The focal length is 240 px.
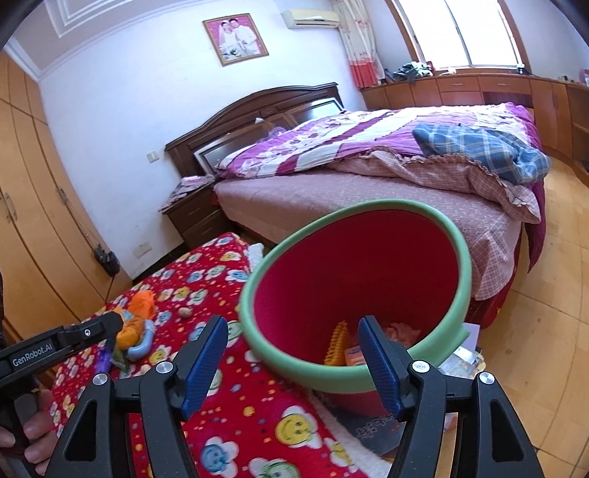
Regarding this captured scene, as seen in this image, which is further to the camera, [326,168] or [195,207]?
[195,207]

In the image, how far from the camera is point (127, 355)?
9.59 inches

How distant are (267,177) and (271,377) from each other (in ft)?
4.082

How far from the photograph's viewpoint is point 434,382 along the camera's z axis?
0.058 m

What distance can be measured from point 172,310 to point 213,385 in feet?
0.614

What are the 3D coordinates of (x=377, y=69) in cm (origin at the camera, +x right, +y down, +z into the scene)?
(109.9, -232.6, 252.5)

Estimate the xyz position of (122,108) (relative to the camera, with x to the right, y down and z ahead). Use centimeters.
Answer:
(-149.0, -117.6, 147.6)

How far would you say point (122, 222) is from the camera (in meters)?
1.710

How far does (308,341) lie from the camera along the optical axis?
36.2 centimetres

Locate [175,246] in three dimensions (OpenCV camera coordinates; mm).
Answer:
(-1092, 59, 2020)

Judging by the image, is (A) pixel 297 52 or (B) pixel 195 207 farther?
(A) pixel 297 52

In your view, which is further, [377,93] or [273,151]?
[377,93]

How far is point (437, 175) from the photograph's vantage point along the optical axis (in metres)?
0.499

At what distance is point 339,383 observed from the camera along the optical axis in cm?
14.8

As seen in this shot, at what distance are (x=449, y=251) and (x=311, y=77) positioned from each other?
9.552ft

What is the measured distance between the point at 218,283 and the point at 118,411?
0.294 m

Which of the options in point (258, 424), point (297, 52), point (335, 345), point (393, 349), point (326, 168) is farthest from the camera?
point (297, 52)

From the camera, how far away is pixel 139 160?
1.693 meters

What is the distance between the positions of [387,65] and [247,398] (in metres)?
3.675

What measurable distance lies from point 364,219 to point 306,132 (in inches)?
72.73

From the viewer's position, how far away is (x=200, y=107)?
186.9 centimetres

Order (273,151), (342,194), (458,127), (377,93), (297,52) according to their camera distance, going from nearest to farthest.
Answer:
(458,127)
(342,194)
(273,151)
(297,52)
(377,93)

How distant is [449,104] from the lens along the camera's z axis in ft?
6.424
